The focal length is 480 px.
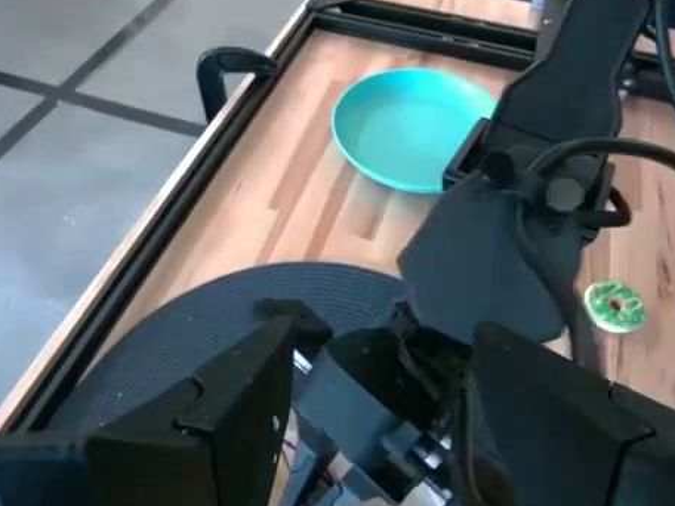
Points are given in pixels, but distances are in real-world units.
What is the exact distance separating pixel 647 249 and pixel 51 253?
161.6 cm

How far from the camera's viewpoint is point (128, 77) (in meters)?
2.082

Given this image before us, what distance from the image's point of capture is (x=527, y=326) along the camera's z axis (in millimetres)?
181

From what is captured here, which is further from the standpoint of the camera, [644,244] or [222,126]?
[222,126]

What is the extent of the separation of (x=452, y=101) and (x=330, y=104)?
15.0cm

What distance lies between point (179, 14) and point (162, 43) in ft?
0.839

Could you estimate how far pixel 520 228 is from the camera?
183 millimetres

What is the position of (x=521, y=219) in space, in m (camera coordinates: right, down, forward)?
(0.072, -0.013, 0.185)

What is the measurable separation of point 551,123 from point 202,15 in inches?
99.50

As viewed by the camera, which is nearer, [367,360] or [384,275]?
[367,360]

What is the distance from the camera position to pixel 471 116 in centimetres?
57.4

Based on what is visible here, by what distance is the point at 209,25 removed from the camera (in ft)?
7.602

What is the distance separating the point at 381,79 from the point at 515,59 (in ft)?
0.638

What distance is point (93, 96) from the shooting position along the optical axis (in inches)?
78.96

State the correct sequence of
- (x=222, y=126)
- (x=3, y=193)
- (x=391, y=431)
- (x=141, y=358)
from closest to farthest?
(x=391, y=431) < (x=141, y=358) < (x=222, y=126) < (x=3, y=193)

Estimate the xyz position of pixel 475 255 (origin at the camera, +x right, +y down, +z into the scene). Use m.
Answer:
(0.054, 0.001, 0.186)

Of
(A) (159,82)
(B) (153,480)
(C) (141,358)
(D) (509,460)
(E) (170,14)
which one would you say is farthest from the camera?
(E) (170,14)

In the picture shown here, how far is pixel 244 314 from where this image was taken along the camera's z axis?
422mm

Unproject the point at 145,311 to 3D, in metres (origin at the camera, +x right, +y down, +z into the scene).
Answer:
(-0.169, 0.052, 0.426)

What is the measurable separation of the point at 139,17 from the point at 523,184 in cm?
266.3

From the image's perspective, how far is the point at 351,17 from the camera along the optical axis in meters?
0.688

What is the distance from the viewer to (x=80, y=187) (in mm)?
1703

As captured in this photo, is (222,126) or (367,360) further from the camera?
(222,126)
